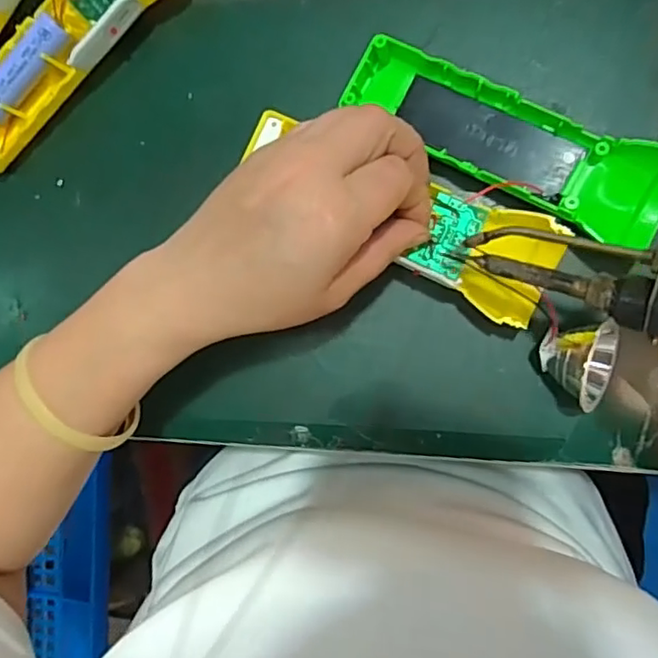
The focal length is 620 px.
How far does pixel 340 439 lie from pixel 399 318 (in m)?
0.071

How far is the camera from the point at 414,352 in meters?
0.321

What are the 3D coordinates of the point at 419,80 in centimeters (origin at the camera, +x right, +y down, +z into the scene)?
(4.6, -12.7, 31.4)

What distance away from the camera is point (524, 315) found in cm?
29.7

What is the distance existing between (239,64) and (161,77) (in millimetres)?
46

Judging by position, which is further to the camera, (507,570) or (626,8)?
(626,8)

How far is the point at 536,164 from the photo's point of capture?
30.0 cm

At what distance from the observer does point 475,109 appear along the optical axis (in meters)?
0.309

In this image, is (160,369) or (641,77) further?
(641,77)

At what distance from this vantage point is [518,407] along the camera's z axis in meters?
0.313

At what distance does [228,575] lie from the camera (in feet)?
0.741

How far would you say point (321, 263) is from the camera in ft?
0.800

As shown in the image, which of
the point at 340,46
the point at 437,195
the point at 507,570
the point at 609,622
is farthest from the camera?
the point at 340,46

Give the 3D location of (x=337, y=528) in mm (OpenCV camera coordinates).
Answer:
(4, 83, 258)

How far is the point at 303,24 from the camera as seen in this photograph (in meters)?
0.326

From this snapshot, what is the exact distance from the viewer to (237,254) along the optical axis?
0.240 meters

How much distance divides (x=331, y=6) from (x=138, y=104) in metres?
0.119

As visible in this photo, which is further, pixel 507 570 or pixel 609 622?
pixel 507 570

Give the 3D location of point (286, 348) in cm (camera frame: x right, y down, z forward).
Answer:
(-2.3, 1.0, 33.3)

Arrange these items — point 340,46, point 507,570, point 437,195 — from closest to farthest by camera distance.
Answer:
point 507,570, point 437,195, point 340,46

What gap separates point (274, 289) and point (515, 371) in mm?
138

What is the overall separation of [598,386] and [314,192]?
0.172 metres
